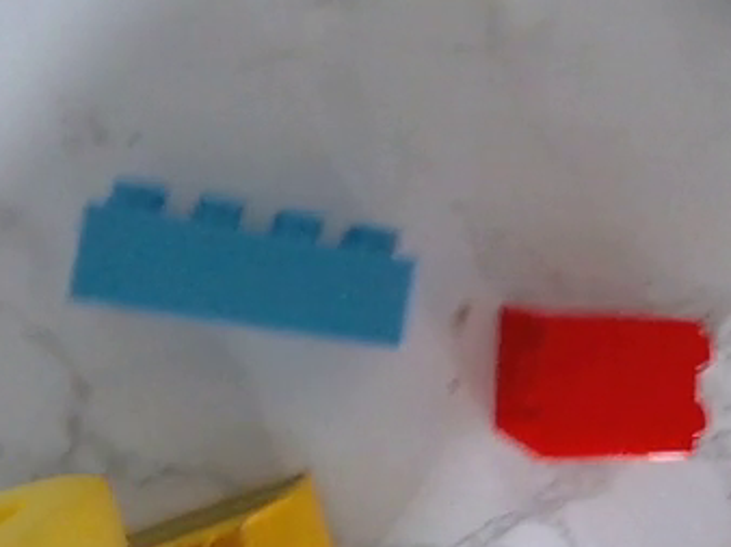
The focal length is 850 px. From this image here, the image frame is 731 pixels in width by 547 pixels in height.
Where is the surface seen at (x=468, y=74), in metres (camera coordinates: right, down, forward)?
(0.025, -0.049, 0.205)

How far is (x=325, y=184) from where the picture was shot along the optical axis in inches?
7.88

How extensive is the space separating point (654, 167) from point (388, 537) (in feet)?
0.377

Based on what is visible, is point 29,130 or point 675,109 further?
point 675,109

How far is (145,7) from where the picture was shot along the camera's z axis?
0.631ft

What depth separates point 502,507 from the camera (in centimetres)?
21.0

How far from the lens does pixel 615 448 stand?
0.181m

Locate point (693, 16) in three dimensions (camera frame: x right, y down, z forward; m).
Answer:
(0.086, -0.068, 0.214)

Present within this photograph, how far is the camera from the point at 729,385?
22.0 cm

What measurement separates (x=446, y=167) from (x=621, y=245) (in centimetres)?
5.1

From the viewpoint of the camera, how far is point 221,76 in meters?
0.195

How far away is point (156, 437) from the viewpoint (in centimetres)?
19.6

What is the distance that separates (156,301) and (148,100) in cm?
5.2

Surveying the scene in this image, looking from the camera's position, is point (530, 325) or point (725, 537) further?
point (725, 537)

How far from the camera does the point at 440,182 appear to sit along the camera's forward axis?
0.204 m

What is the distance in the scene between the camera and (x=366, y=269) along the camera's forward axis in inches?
6.73

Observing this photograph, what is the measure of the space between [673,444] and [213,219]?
0.110 metres

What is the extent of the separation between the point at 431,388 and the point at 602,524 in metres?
0.059

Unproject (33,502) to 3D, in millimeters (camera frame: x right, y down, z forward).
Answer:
(-33, 23, 88)

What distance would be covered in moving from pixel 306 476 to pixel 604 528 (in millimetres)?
81
